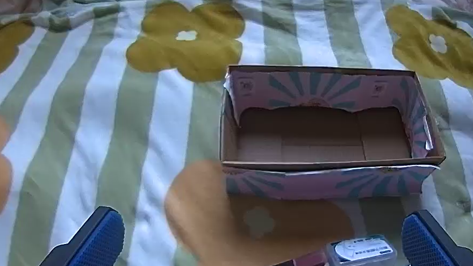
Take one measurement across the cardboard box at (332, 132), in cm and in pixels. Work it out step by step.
Physical size ≈ 20.5 cm
Opposite edges: (331, 198), (334, 68)
Size in the image = √((334 − 331)² + (198 − 68)²) = 130 px
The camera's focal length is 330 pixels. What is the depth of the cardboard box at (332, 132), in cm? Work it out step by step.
Depth = focal length × physical size / size in the image = 330 × 20.5 / 130 = 52.0 cm
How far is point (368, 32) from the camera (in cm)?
71.0
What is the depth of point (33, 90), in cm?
57.8
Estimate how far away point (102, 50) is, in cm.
66.5
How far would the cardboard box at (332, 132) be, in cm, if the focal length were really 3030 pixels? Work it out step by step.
Depth = focal length × physical size / size in the image = 3030 × 20.5 / 130 = 477.8 cm
